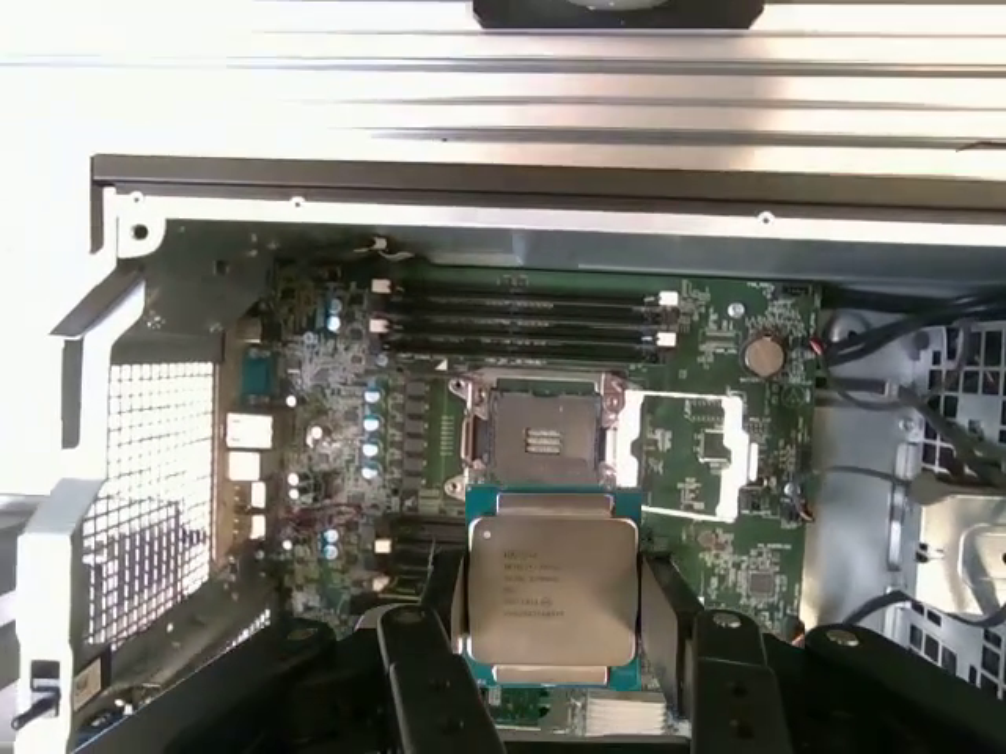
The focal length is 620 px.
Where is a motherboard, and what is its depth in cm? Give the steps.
Pixel: (431, 380)
Opposite edges: (284, 435), (810, 433)
Size in the image = √((810 − 284)² + (435 − 433)²) = 526 px
Physical size ≈ 28.4 cm
Depth = focal length × physical size ÷ size in the image = 620 × 28.4 ÷ 526 = 33.5 cm
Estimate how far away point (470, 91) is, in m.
0.185
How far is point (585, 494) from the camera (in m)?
0.166
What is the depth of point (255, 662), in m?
0.093
